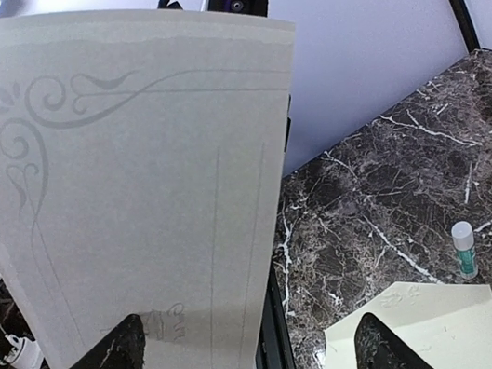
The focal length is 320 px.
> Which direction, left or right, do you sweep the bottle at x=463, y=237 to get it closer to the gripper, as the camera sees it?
Left.
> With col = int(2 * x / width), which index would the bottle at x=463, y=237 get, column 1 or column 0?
Column 1.
